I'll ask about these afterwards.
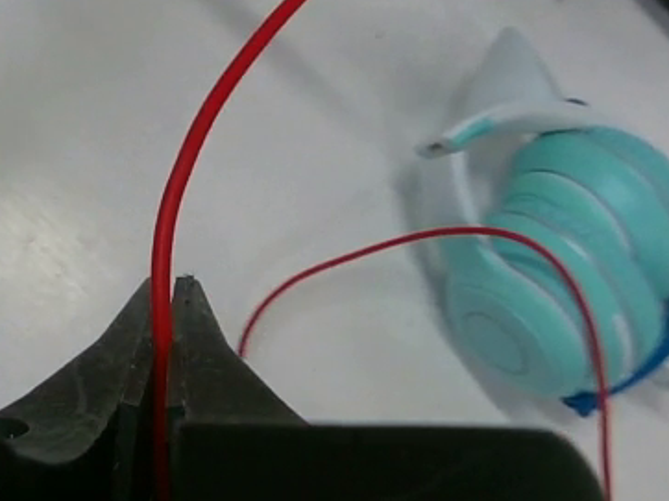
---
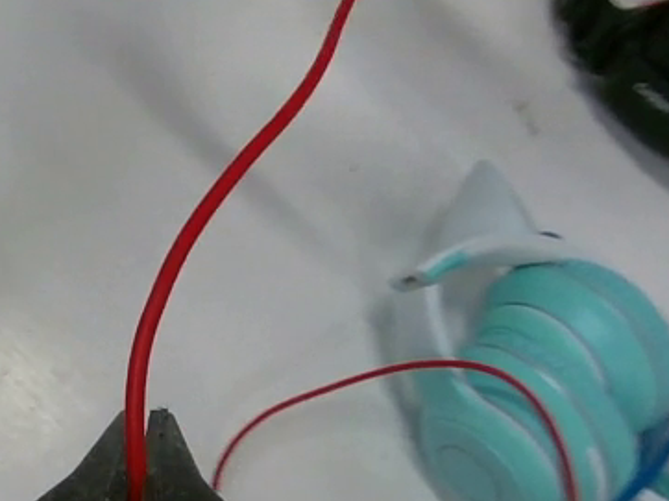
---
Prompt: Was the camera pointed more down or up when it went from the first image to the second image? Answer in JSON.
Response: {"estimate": "up"}

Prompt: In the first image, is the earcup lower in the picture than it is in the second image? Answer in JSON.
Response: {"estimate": "no"}

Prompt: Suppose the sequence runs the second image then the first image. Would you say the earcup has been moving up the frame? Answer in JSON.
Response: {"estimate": "yes"}

